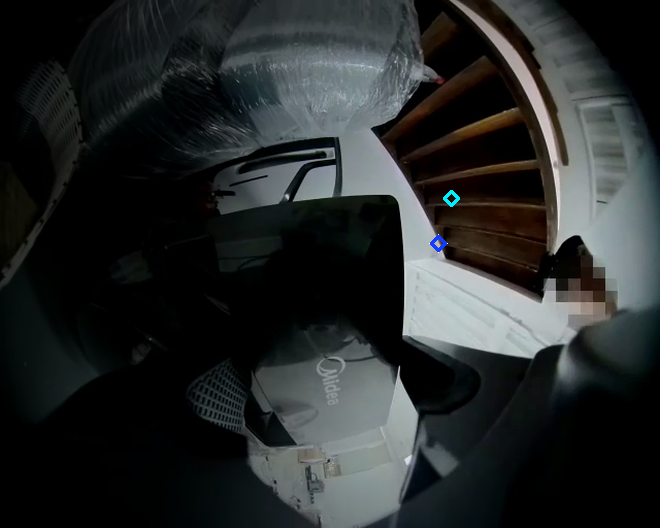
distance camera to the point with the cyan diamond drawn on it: 1.117 meters.
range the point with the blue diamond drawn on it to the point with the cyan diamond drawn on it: 0.722 meters.
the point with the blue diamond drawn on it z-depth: 1.691 meters.
